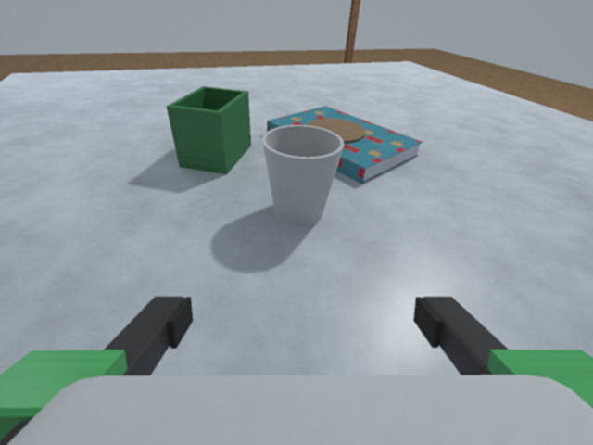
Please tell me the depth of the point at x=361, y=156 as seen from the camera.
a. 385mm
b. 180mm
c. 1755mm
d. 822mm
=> a
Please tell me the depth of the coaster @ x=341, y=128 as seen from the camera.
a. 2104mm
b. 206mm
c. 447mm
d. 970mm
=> c
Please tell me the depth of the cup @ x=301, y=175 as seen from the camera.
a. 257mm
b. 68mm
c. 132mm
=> a
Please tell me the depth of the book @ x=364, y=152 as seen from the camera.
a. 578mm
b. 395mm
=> b
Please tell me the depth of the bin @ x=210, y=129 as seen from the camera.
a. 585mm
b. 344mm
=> b
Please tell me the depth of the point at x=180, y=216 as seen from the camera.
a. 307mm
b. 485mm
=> a
